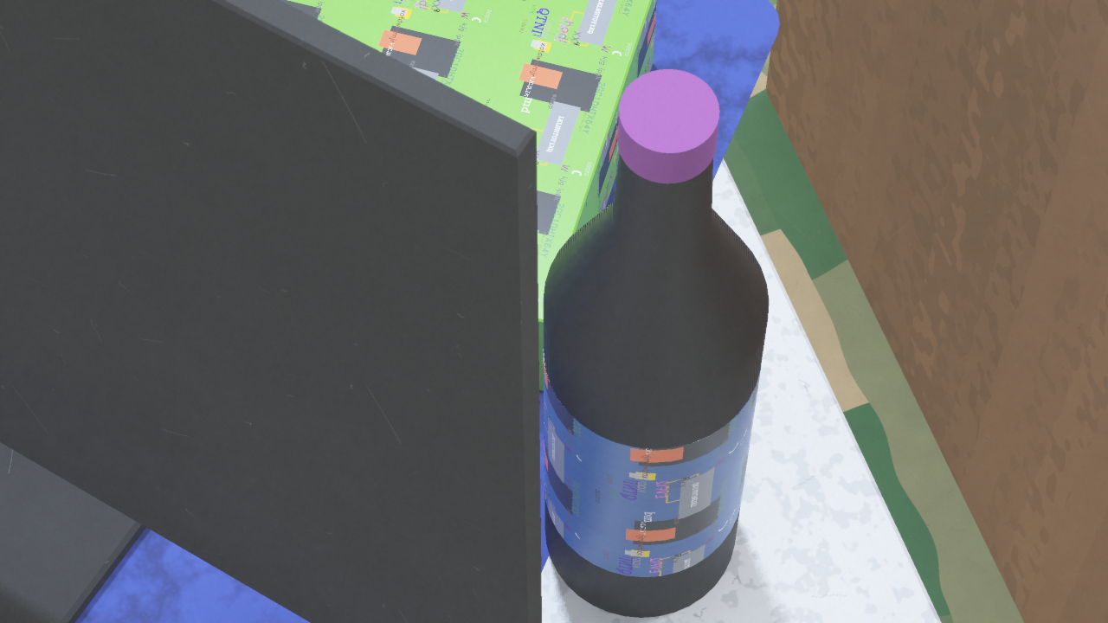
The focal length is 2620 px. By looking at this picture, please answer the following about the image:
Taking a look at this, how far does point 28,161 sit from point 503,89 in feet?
1.22

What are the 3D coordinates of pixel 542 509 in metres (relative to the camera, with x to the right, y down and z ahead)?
(-0.005, 0.079, 1.047)

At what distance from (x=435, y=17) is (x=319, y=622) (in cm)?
29.2

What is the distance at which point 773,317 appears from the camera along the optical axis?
1090 mm

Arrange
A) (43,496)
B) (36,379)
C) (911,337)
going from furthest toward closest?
(911,337) > (43,496) > (36,379)

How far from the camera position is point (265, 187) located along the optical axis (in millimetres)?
652

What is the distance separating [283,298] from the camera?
703 millimetres

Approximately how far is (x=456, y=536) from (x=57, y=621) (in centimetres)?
29.4

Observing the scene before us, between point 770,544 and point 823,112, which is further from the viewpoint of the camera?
point 823,112

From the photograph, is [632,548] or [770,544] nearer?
[632,548]

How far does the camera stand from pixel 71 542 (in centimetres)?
102.9

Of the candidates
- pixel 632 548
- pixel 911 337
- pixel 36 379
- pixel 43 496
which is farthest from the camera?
pixel 911 337

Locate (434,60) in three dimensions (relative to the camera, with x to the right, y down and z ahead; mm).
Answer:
(-49, -104, 1080)

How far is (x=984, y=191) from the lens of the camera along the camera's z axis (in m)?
1.50

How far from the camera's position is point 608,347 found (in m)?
0.85

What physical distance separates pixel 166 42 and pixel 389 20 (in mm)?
476

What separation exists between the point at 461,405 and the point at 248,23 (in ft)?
0.48

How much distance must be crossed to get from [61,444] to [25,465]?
0.14 m

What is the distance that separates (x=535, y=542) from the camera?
29.79 inches

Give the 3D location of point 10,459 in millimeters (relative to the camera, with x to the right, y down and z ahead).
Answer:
(-217, 59, 1047)

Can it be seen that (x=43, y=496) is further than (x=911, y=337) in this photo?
No

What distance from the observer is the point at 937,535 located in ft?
5.59

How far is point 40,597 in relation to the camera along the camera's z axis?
3.338ft
